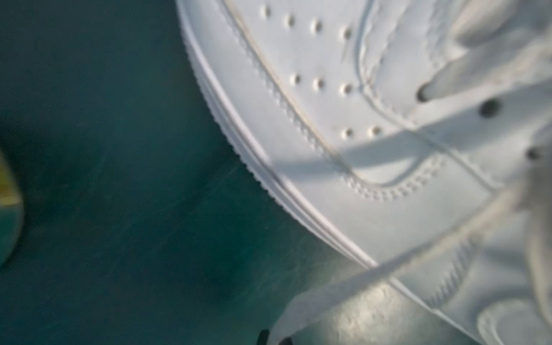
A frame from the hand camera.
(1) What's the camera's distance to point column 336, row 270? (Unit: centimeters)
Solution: around 12.3 centimeters
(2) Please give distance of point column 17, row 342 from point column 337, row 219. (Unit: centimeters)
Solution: around 17.6 centimeters
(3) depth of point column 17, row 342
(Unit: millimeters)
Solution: around 120 millimeters
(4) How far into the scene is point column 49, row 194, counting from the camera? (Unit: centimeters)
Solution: around 11.8 centimeters
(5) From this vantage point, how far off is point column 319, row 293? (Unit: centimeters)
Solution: around 12.3 centimeters
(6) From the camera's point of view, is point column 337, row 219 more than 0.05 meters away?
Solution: yes
